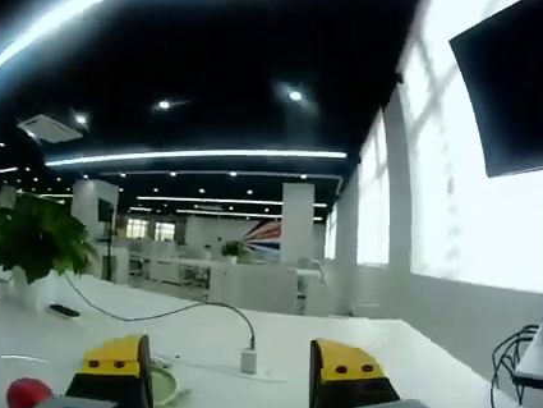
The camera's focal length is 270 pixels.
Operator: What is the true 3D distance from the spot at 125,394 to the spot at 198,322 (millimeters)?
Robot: 840
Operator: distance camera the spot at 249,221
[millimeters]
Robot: 5345
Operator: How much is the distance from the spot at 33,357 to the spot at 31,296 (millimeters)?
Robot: 316
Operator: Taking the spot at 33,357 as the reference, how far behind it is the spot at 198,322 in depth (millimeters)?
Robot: 510
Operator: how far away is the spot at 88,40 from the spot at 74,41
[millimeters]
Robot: 179
